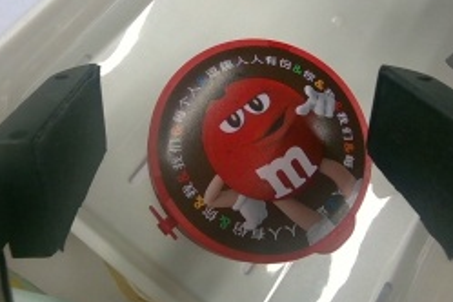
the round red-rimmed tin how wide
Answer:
About 62 mm.
